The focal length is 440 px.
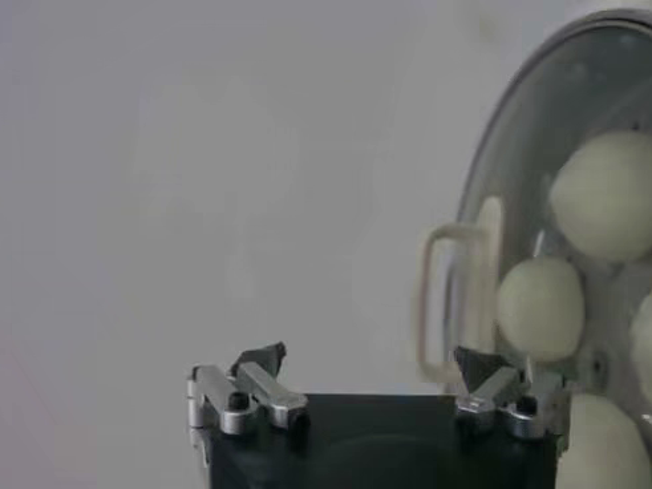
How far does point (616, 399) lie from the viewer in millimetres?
259

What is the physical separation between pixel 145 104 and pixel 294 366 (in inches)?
15.74

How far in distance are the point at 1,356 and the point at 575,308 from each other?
684mm

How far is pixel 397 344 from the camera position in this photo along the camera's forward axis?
58.3 centimetres

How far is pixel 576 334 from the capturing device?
29.2 cm

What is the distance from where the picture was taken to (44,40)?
1.972 feet

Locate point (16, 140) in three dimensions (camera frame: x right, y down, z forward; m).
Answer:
(-0.409, -0.138, 0.602)

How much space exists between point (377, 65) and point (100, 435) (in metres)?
0.609

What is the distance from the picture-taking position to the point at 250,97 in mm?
586

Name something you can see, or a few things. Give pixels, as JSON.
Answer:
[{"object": "handle", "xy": [452, 306]}]

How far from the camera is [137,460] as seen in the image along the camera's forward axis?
1.930 feet

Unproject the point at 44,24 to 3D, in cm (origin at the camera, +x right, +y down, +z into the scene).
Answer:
(-37.3, -29.1, 60.1)

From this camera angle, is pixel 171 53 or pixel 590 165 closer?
pixel 590 165

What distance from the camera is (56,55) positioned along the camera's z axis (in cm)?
60.1

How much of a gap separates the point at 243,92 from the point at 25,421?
0.522 m

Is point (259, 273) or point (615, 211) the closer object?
point (615, 211)

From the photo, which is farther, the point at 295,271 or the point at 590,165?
the point at 295,271

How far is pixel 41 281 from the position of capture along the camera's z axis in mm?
600
